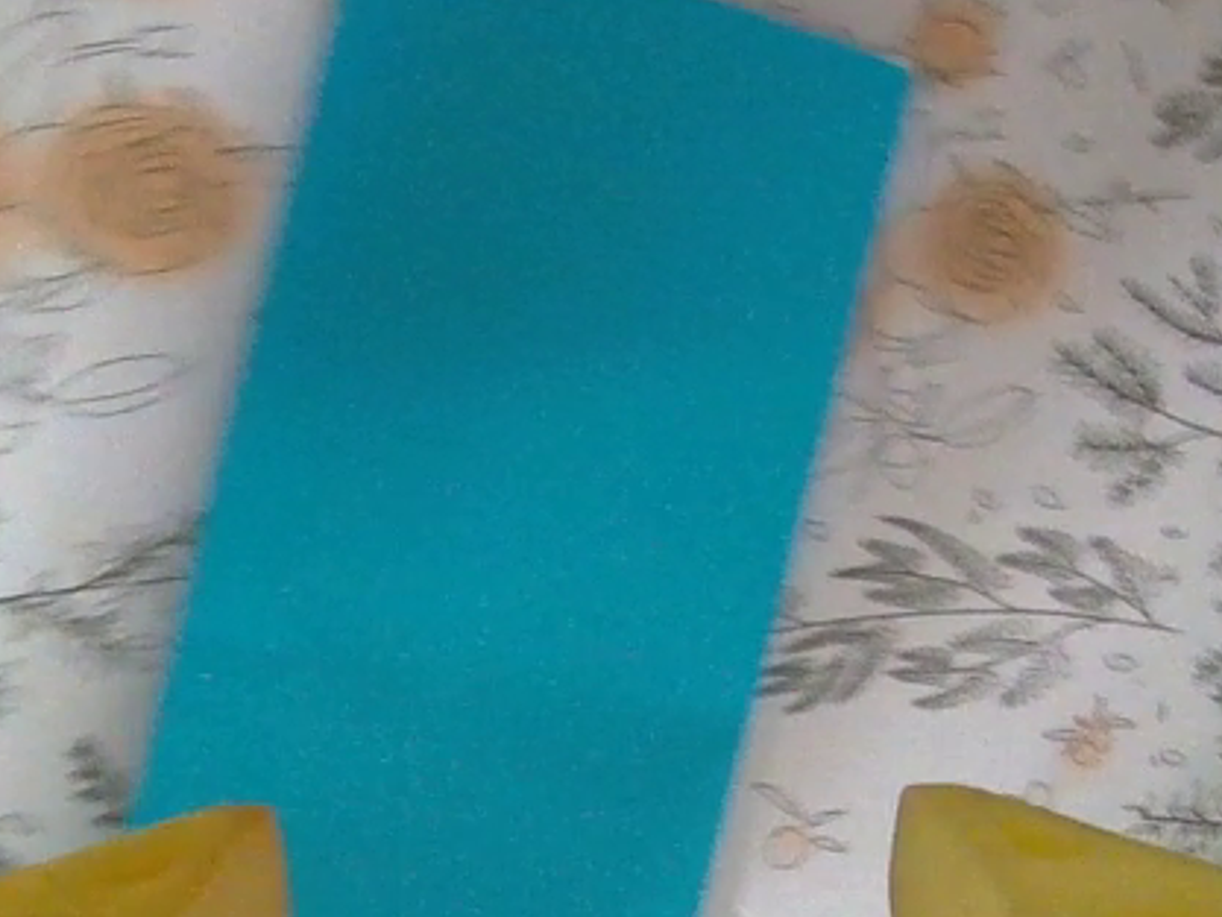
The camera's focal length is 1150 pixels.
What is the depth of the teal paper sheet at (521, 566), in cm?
19.5
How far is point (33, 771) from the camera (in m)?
0.177
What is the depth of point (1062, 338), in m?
0.215
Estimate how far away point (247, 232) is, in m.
0.181
